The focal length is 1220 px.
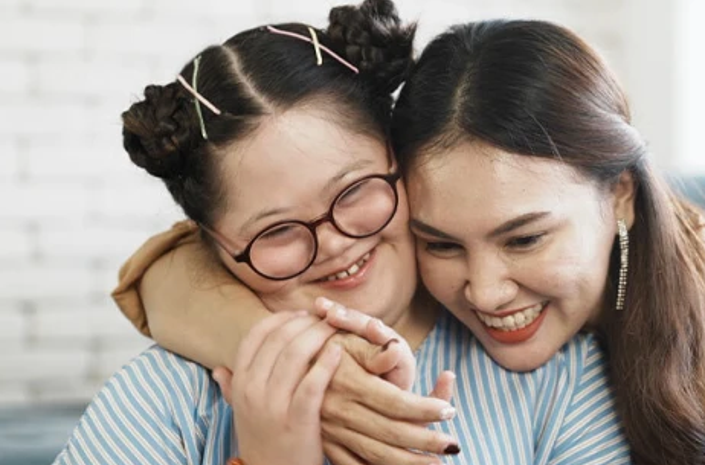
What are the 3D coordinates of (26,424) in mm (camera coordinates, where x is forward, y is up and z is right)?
(2296, -362, -614)

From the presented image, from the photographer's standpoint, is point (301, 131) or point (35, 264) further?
point (35, 264)

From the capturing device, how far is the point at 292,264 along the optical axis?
133cm

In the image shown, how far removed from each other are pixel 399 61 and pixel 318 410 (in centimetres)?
46

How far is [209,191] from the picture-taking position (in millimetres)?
1349

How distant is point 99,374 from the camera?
2.79m

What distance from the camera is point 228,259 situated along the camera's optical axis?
141 centimetres

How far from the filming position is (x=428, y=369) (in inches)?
56.4

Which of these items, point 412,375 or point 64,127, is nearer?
point 412,375

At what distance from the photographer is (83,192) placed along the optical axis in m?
2.75

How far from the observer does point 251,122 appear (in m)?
1.31

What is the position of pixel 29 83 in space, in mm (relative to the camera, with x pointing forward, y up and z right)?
(2685, 326, -704)

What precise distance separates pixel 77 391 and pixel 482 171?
5.63 feet

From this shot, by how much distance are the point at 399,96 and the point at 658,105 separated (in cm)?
203

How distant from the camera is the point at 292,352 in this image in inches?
46.7

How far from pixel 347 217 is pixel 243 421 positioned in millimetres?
259

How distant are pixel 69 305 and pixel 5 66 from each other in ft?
1.78

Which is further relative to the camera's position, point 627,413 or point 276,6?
point 276,6

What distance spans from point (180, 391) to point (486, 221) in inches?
14.9

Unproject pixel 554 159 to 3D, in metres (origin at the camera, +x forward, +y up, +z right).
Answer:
(1.33, 0.08, 0.22)

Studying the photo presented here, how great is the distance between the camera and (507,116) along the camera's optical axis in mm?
1309
